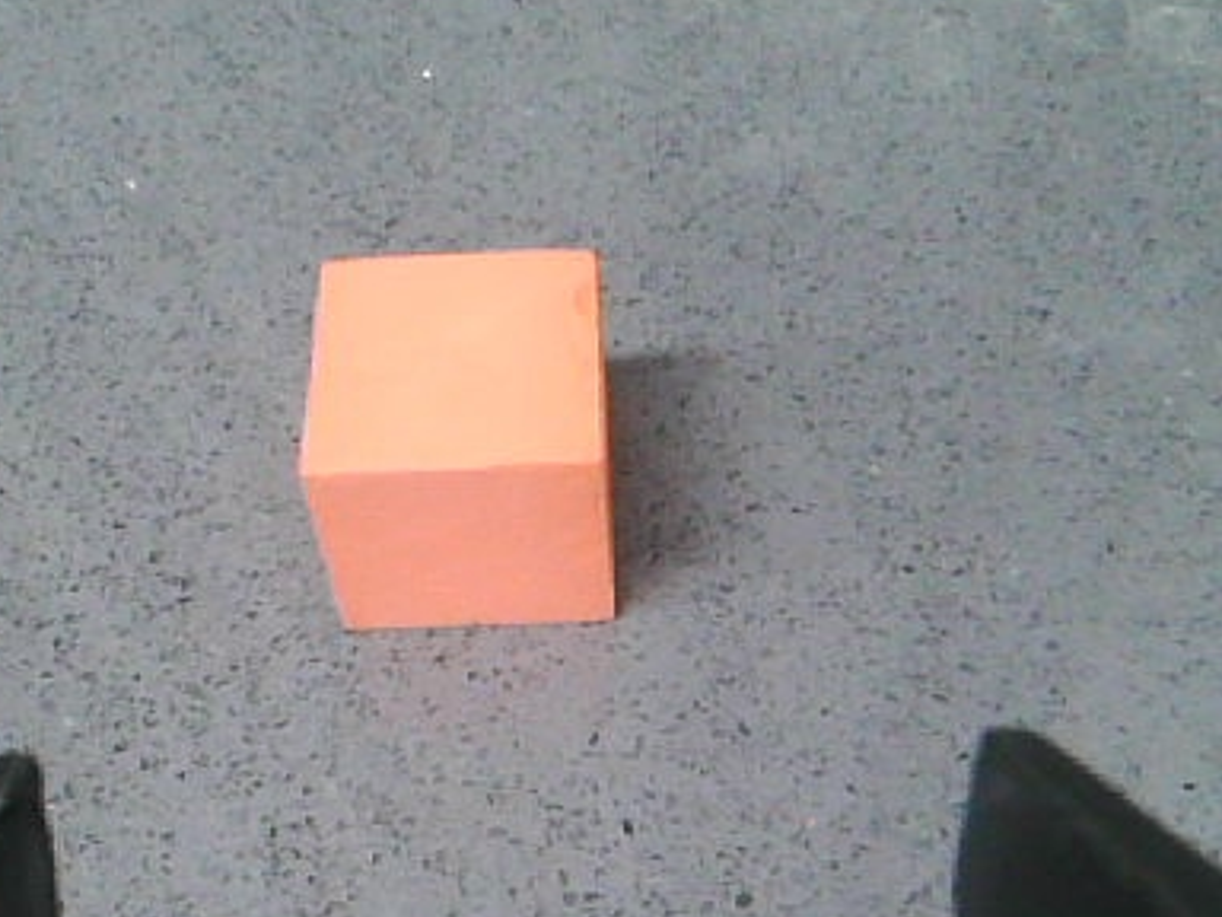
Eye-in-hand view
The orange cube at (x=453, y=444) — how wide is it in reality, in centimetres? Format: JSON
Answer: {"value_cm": 6.0}
